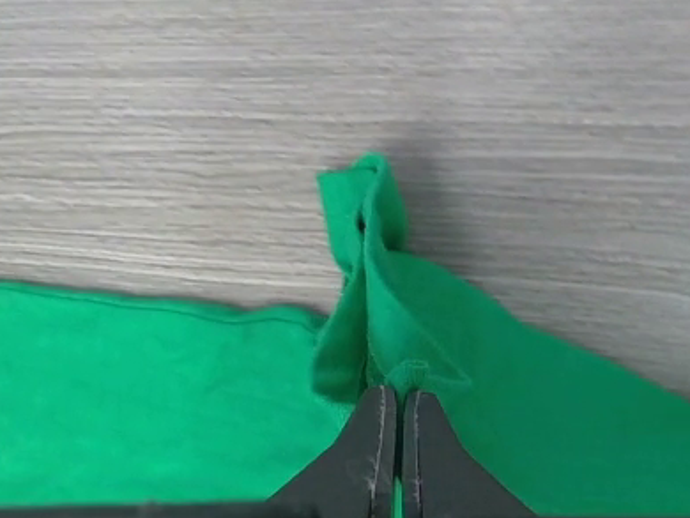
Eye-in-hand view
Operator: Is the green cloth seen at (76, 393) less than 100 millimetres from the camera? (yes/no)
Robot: No
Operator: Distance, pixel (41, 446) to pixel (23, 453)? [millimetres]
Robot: 10
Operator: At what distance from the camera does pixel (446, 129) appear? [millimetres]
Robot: 244
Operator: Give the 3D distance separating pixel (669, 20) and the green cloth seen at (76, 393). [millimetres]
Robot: 264
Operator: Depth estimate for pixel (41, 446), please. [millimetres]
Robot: 301
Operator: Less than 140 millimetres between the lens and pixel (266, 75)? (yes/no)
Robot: No
